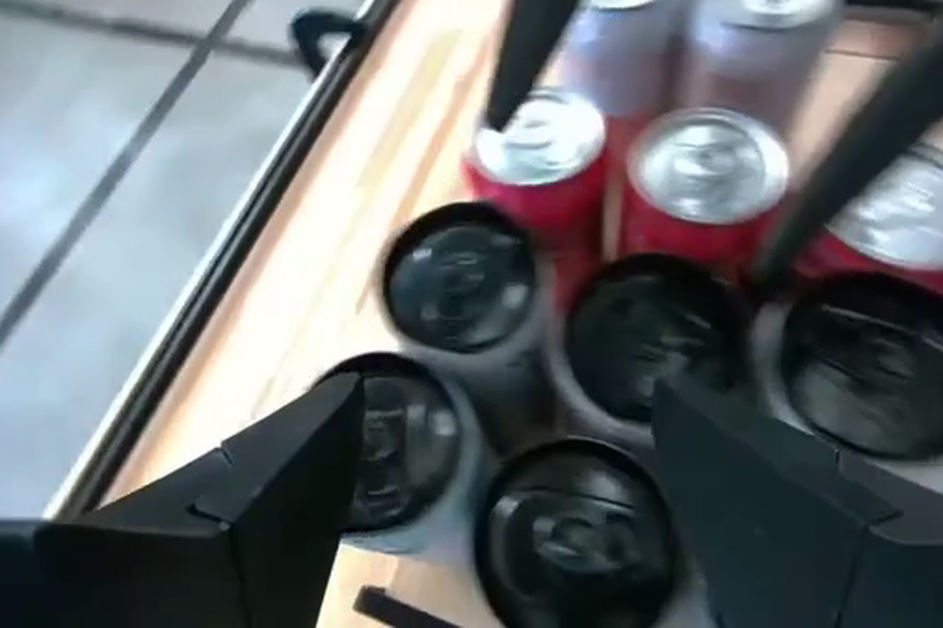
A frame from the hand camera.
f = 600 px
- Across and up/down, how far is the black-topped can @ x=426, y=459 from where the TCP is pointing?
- Adjust 20 millimetres to the left and 44 millimetres down.
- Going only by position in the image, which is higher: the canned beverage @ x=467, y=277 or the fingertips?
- In the image, the canned beverage @ x=467, y=277 appears higher than the fingertips.
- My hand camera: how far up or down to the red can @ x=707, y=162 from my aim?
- Target offset 26 millimetres up.
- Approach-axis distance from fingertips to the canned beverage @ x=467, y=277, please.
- I'd say 85 millimetres.
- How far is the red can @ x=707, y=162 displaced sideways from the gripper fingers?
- Around 84 millimetres to the right.
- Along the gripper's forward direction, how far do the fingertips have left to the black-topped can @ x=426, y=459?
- 46 millimetres forward.
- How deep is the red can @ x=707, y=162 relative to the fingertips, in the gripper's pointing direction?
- 138 millimetres along the approach axis.
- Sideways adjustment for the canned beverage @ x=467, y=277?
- Just about 8 millimetres to the left.
